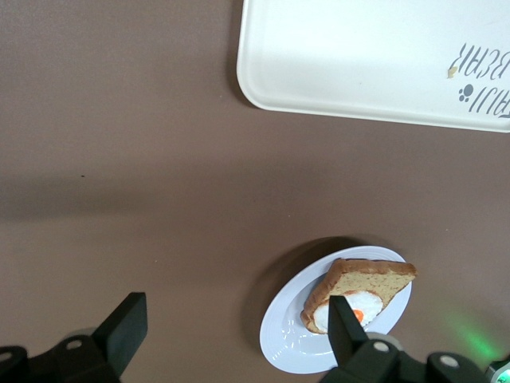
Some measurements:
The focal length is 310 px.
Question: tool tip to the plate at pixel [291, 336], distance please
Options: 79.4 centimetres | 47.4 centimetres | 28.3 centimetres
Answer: 28.3 centimetres

